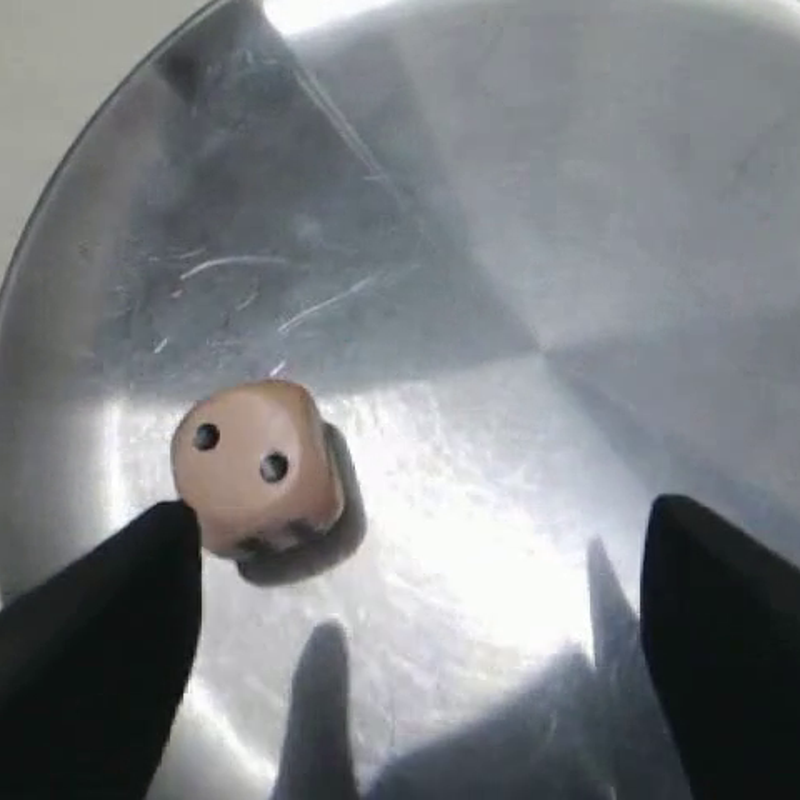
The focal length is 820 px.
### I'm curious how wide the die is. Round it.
Just about 0.03 m.

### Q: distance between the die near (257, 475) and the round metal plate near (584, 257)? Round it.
roughly 0.10 m

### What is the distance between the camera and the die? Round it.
About 0.15 m.

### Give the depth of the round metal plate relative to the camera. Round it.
Looks like 0.20 m.

